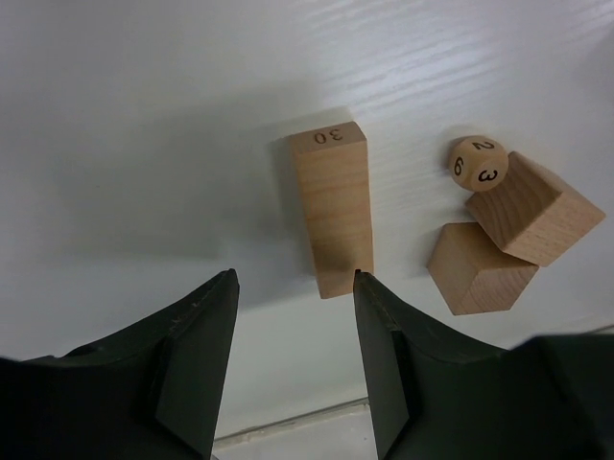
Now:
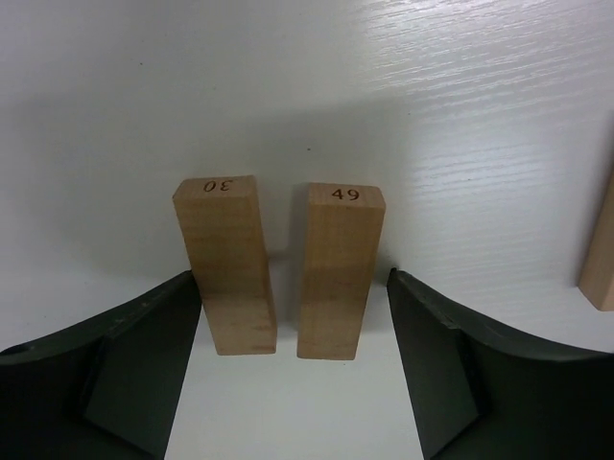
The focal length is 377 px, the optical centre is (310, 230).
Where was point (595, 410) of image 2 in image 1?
on the gripper
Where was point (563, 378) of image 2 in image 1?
on the gripper
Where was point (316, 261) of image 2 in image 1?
moved
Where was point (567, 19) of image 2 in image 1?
out of view
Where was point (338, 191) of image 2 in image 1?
moved
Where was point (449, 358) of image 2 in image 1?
on the gripper
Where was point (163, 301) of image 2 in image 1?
on the gripper
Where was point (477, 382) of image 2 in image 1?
on the gripper
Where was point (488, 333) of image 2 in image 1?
on the gripper
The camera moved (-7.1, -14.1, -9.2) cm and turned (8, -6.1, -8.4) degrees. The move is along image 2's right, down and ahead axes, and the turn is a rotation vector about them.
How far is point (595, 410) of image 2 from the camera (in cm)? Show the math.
Match in image 1: it moves with the camera, so can't triangulate
Estimated depth ≈ 4.6 cm
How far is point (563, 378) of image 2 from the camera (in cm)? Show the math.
Match in image 1: it moves with the camera, so can't triangulate
Estimated depth ≈ 4.7 cm
